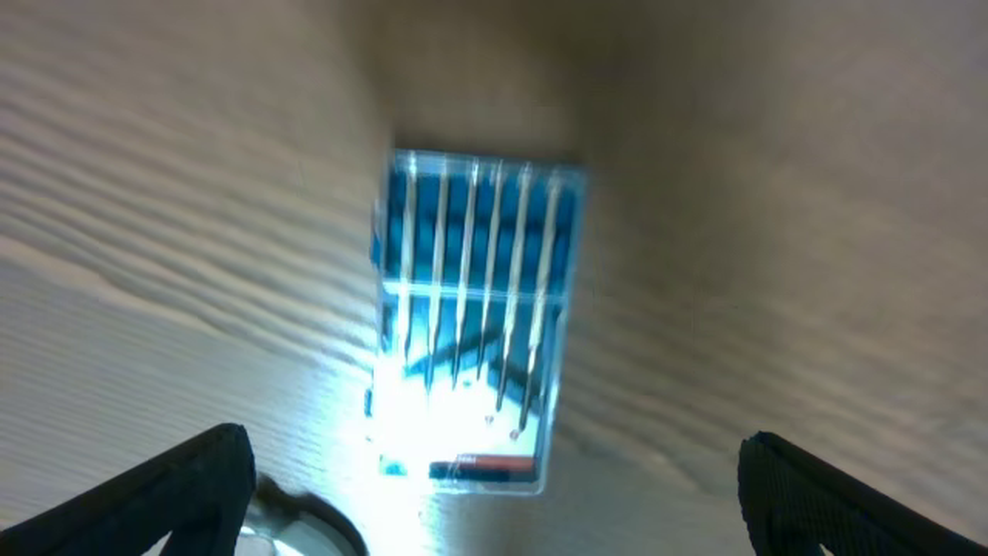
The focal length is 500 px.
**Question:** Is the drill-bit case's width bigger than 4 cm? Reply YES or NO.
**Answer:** YES

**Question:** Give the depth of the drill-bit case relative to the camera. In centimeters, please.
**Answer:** The depth is 18.3 cm.

